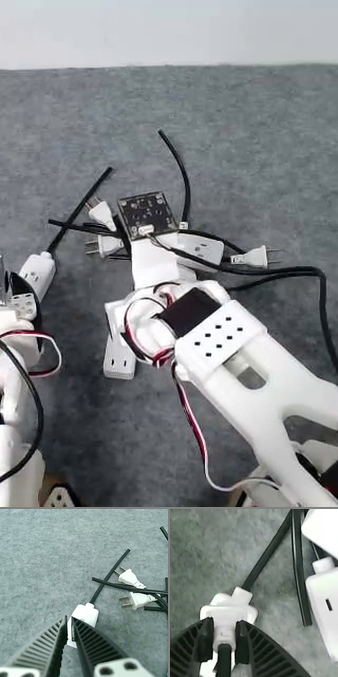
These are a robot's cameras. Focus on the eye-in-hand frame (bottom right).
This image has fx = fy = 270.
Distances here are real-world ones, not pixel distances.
| the point at x=192, y=645 to the point at x=247, y=535 straight line | 9 centimetres |
| the point at x=238, y=557 distance from viewpoint | 17 centimetres |
| point-to-point distance the point at x=272, y=647–the point at x=317, y=675 | 8 centimetres |
